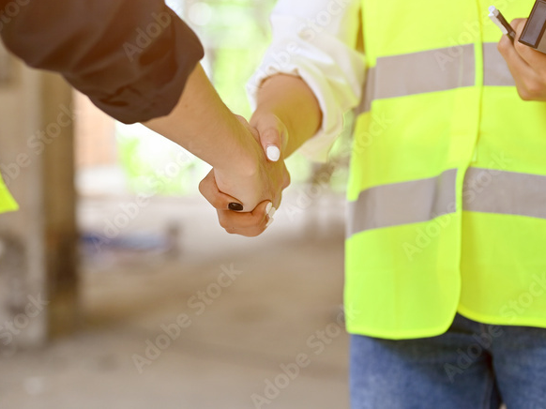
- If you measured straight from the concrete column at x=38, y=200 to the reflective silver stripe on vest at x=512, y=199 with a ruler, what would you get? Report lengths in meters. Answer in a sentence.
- The real-world distance between the concrete column at x=38, y=200 and the reflective silver stripe on vest at x=512, y=199 is approximately 3.440 meters.
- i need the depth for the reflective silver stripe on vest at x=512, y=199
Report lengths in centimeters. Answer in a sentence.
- In this image, the depth of the reflective silver stripe on vest at x=512, y=199 is roughly 167.2 centimeters.
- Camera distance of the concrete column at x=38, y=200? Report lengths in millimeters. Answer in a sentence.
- The camera is separated from the concrete column at x=38, y=200 by 4913 millimeters.
